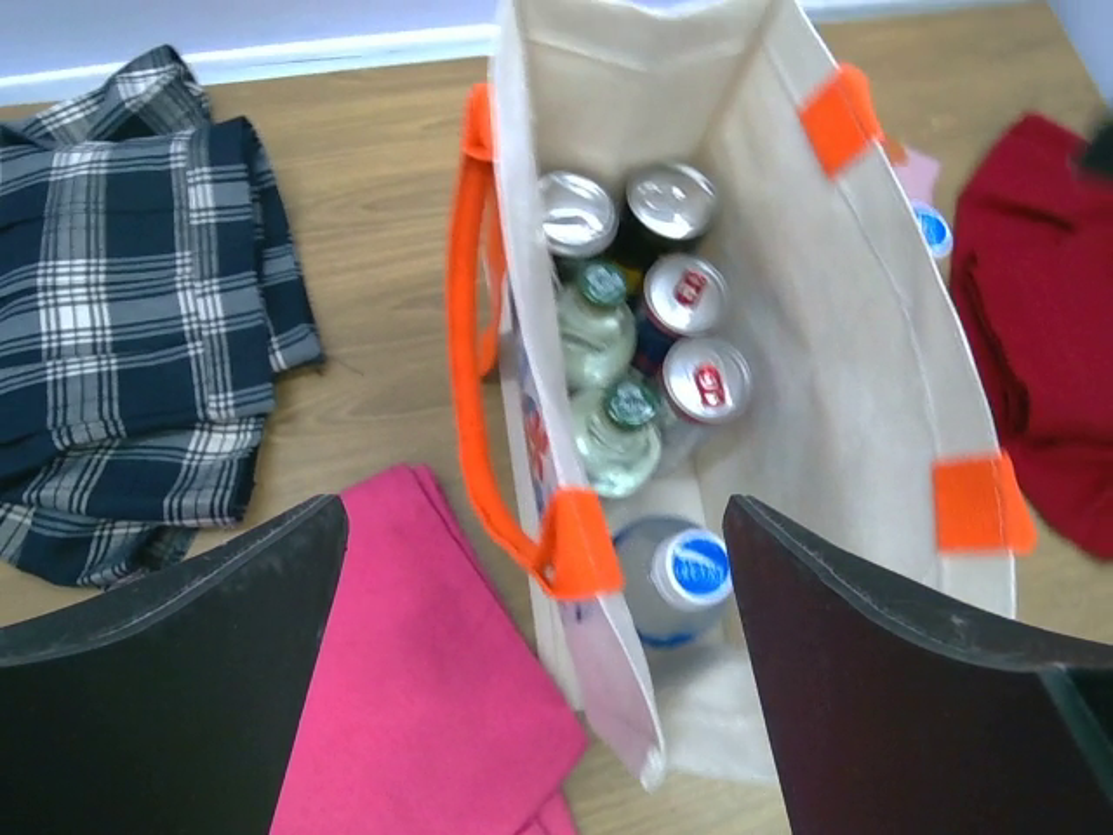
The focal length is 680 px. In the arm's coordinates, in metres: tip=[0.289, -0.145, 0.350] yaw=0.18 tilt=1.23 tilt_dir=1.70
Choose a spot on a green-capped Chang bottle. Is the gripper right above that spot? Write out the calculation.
Green-capped Chang bottle: pixel (613, 418)
Spot straight below the gripper: (484, 618)
Offset right in the picture: about 0.054 m
Offset up in the picture: about 0.086 m
Picture right, in the arm's axes = (cos(yaw), sin(yaw)) = (cos(0.18), sin(0.18)) = (0.984, 0.179)
Picture up, in the arm's axes = (-sin(yaw), cos(yaw)) = (-0.179, 0.984)
Move = offset right * picture right + offset up * picture up = 0.054 * (0.984, 0.179) + 0.086 * (-0.179, 0.984) = (0.038, 0.094) m
New position = tip + move = (0.289, -0.145) + (0.038, 0.094) = (0.327, -0.051) m
Distance to move = sqrt(0.038^2 + 0.094^2) = 0.101 m
Lined up (within 0.02 m)? 0.101 >= 0.02, so no
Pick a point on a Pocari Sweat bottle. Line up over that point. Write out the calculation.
Pocari Sweat bottle: pixel (673, 561)
Spot straight below the gripper: (484, 618)
Offset right in the picture: about 0.070 m
Offset up in the picture: about 0.010 m
Picture right, in the arm's axes = (cos(yaw), sin(yaw)) = (cos(0.18), sin(0.18)) = (0.984, 0.179)
Picture up, in the arm's axes = (-sin(yaw), cos(yaw)) = (-0.179, 0.984)
Move = offset right * picture right + offset up * picture up = 0.070 * (0.984, 0.179) + 0.010 * (-0.179, 0.984) = (0.067, 0.022) m
New position = tip + move = (0.289, -0.145) + (0.067, 0.022) = (0.356, -0.123) m
Distance to move = sqrt(0.067^2 + 0.022^2) = 0.071 m
Lined up before moving (within 0.02 m)? 0.071 >= 0.02, so no
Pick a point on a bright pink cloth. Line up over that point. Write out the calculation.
Bright pink cloth: pixel (439, 731)
Spot straight below the gripper: (484, 618)
Offset right in the picture: about -0.025 m
Offset up in the picture: about -0.067 m
Picture right, in the arm's axes = (cos(yaw), sin(yaw)) = (cos(0.18), sin(0.18)) = (0.984, 0.179)
Picture up, in the arm's axes = (-sin(yaw), cos(yaw)) = (-0.179, 0.984)
Move = offset right * picture right + offset up * picture up = -0.025 * (0.984, 0.179) + (-0.067) * (-0.179, 0.984) = (-0.013, -0.070) m
New position = tip + move = (0.289, -0.145) + (-0.013, -0.070) = (0.276, -0.215) m
Distance to move = sqrt((-0.013)^2 + (-0.070)^2) = 0.071 m
Lined up before moving (within 0.02 m)? 0.071 >= 0.02, so no
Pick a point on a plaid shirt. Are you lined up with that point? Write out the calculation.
Plaid shirt: pixel (157, 312)
Spot straight below the gripper: (484, 618)
Offset right in the picture: about -0.227 m
Offset up in the picture: about 0.193 m
Picture right, in the arm's axes = (cos(yaw), sin(yaw)) = (cos(0.18), sin(0.18)) = (0.984, 0.179)
Picture up, in the arm's axes = (-sin(yaw), cos(yaw)) = (-0.179, 0.984)
Move = offset right * picture right + offset up * picture up = -0.227 * (0.984, 0.179) + 0.193 * (-0.179, 0.984) = (-0.258, 0.149) m
New position = tip + move = (0.289, -0.145) + (-0.258, 0.149) = (0.031, 0.004) m
Distance to move = sqrt((-0.258)^2 + 0.149^2) = 0.298 m
Lined up (within 0.02 m)? 0.298 >= 0.02, so no
